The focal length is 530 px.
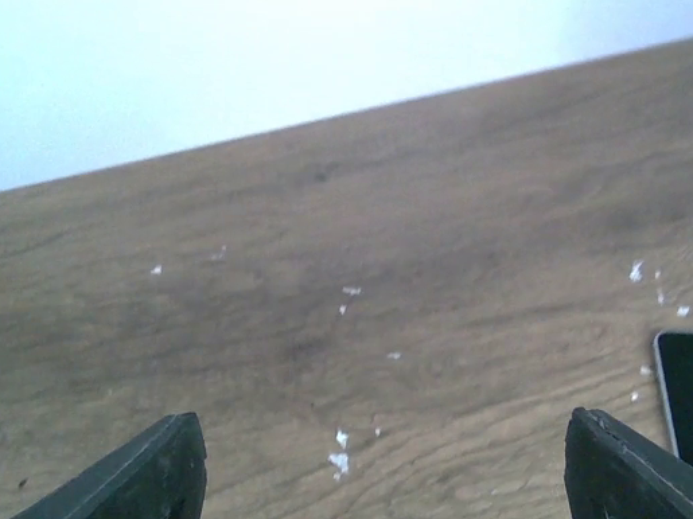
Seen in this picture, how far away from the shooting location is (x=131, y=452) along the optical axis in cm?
7.8

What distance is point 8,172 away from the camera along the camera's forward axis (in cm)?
58.3

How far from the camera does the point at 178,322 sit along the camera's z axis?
45.6 centimetres

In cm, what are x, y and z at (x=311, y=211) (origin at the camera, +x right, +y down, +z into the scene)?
(-3.3, -4.6, 51.1)

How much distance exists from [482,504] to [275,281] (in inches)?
9.57

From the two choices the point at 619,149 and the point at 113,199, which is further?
the point at 113,199

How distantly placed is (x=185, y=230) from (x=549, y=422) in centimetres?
36.7

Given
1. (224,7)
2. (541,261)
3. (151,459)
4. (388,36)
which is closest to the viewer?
(151,459)

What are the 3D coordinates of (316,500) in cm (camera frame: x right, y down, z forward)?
(-1.9, 16.0, 35.2)

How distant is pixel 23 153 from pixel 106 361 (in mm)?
270

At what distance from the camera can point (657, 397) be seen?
354 mm

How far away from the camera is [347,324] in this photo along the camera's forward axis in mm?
429

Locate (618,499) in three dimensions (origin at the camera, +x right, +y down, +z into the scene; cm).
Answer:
(3.8, 3.4, 7.1)

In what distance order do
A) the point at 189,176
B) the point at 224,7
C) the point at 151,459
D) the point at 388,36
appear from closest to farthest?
the point at 151,459 < the point at 224,7 < the point at 388,36 < the point at 189,176

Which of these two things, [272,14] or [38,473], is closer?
[38,473]

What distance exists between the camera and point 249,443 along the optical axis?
0.383 meters

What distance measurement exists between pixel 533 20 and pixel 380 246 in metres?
0.305

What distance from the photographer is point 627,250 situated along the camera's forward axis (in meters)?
0.429

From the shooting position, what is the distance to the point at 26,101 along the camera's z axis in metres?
0.524

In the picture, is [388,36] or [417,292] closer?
[417,292]

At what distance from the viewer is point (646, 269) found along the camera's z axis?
41.6cm

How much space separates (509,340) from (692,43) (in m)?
0.459

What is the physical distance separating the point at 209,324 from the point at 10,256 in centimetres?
23.9
